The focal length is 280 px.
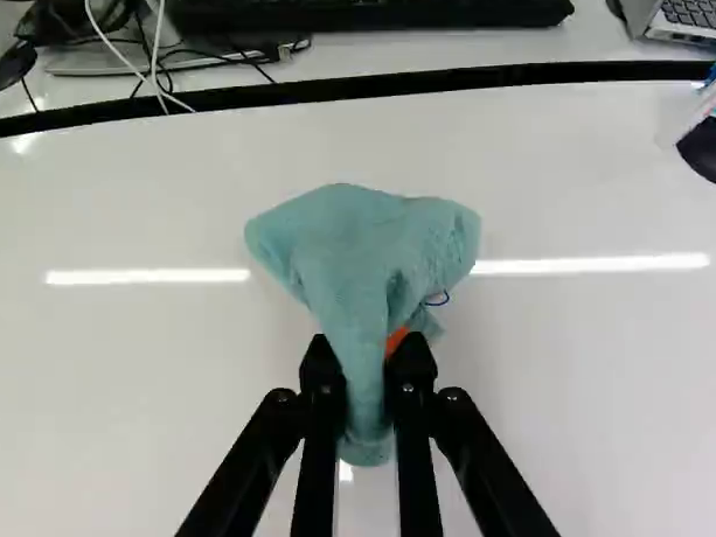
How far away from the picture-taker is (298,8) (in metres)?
0.310

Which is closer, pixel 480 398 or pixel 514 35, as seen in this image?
pixel 480 398

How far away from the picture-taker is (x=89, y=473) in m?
0.190

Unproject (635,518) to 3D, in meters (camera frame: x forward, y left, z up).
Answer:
(0.156, -0.174, -0.157)

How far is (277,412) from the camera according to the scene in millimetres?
116

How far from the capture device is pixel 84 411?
0.676 feet

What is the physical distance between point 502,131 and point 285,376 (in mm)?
298

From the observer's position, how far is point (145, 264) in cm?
24.8

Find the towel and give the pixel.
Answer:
[360, 250]

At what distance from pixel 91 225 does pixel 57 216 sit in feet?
0.145

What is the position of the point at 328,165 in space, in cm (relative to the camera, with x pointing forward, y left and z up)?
(27.3, 2.8, 9.9)

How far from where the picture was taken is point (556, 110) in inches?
10.97

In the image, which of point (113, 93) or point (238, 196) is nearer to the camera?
point (238, 196)

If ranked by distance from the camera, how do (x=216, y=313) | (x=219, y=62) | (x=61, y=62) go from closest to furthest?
(x=216, y=313), (x=219, y=62), (x=61, y=62)

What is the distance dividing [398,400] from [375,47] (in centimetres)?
37.1

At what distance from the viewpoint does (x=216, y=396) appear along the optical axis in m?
0.203

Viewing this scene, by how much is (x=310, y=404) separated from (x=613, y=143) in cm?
35.0

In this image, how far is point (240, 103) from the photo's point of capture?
32.3cm
